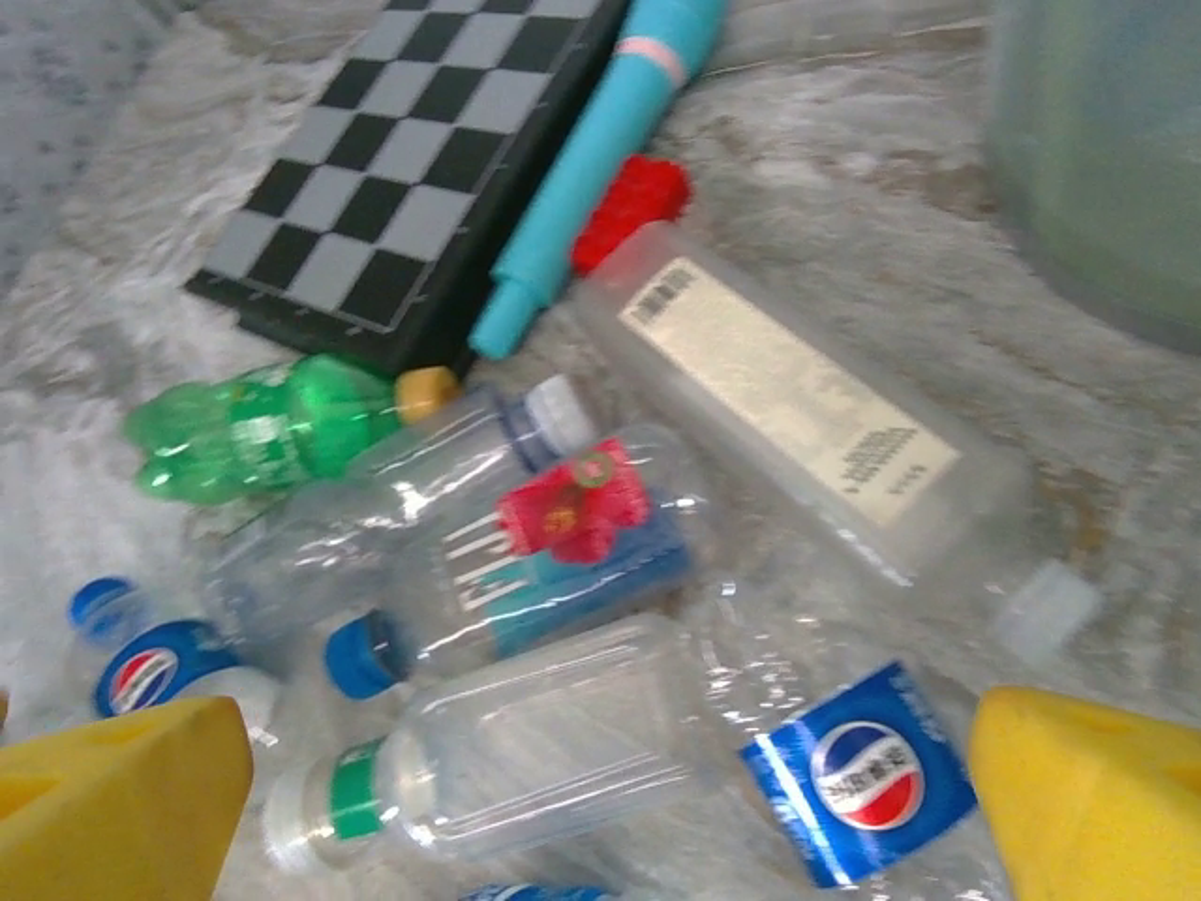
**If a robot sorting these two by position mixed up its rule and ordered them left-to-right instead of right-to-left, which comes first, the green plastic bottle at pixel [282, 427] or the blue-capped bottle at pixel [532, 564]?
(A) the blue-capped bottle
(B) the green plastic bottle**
(B) the green plastic bottle

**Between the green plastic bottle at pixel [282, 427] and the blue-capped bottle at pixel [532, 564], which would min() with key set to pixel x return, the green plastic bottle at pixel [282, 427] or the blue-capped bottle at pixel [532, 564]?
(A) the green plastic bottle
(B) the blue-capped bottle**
(A) the green plastic bottle

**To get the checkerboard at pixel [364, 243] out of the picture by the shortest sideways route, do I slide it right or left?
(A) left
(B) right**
(A) left

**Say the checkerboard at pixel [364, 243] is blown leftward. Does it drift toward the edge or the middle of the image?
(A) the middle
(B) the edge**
(B) the edge

